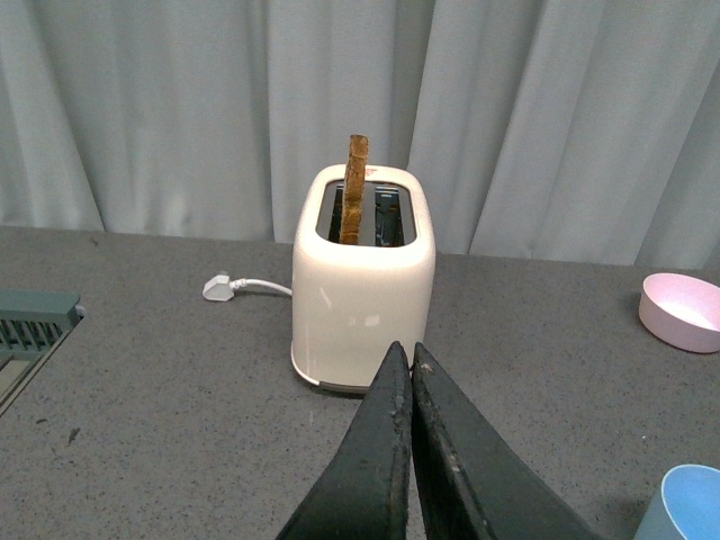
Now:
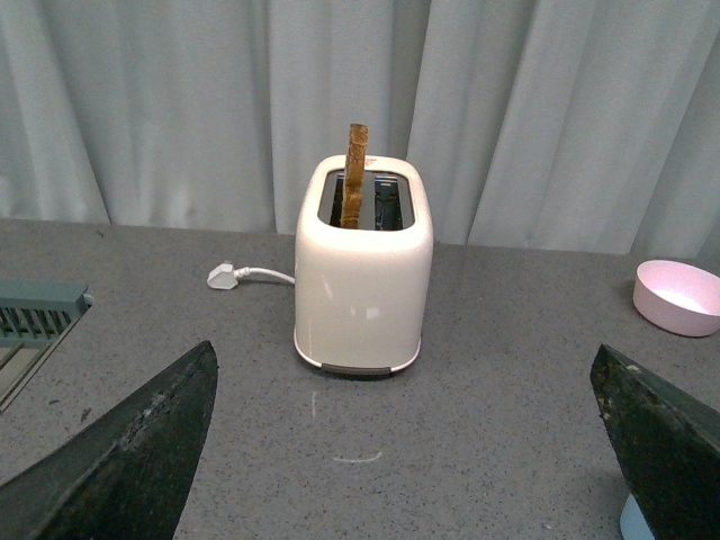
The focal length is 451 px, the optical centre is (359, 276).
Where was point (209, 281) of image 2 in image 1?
[205, 293]
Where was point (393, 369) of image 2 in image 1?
hidden
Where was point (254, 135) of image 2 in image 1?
[252, 142]
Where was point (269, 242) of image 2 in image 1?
[267, 251]
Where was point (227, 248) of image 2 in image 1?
[224, 257]
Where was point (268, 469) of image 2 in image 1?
[262, 495]
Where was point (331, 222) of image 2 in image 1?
[330, 235]
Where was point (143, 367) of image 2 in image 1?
[135, 383]
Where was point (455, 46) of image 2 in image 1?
[458, 54]
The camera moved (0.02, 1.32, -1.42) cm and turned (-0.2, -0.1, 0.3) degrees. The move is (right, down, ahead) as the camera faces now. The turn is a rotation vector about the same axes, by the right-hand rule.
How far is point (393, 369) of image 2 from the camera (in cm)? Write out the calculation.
Same point in image 1: hidden, so can't triangulate
Depth ~ 45.0 cm
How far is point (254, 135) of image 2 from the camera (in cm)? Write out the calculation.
Same point in image 1: (252, 142)
Lens distortion: small
With the camera's turn undone = (252, 142) rotated by (0.2, 0.1, -0.3) degrees = (252, 141)
Disparity in y = 141 - 135 = 6 px, too small to triangulate
Depth ~ 63.3 cm
